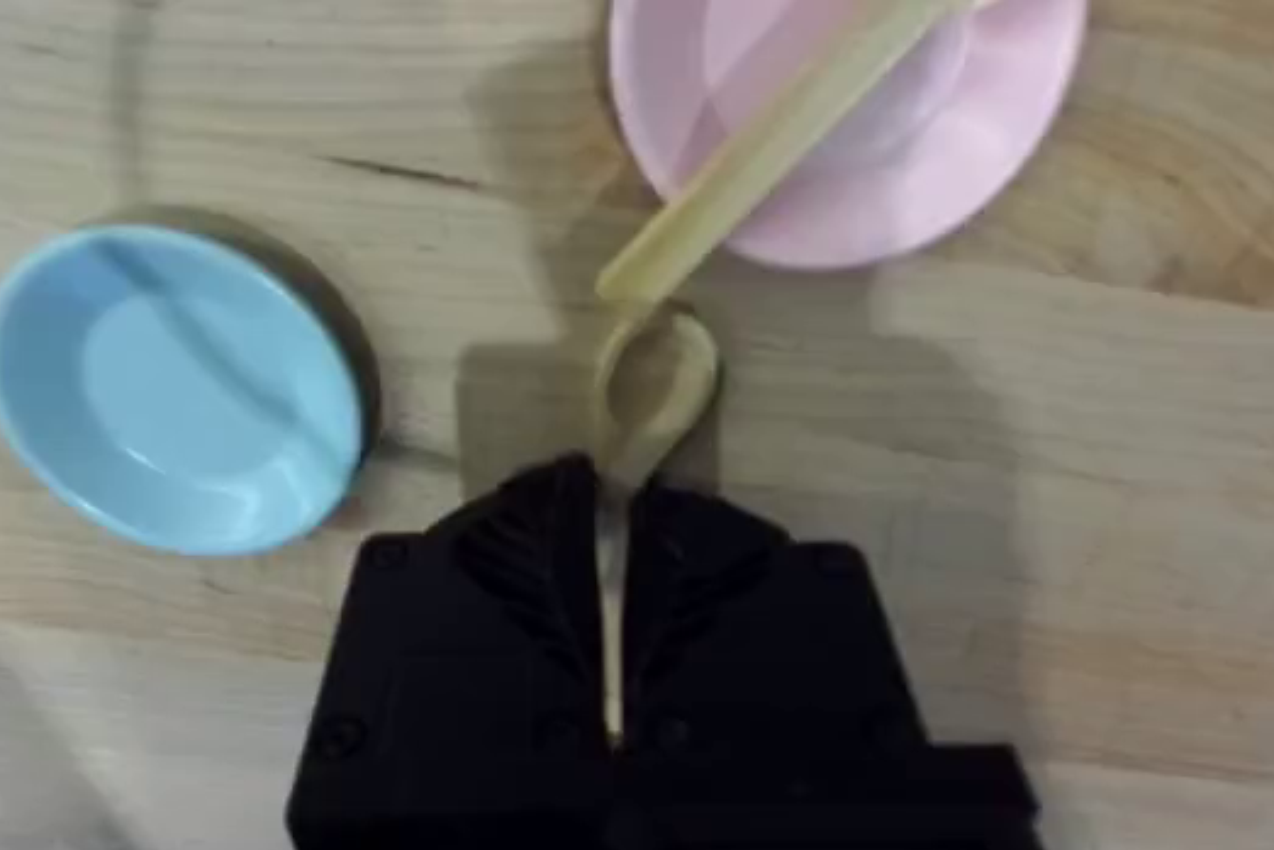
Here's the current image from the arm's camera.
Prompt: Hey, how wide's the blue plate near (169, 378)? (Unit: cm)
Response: 7.8 centimetres

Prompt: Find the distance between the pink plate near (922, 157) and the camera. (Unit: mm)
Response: 162 millimetres

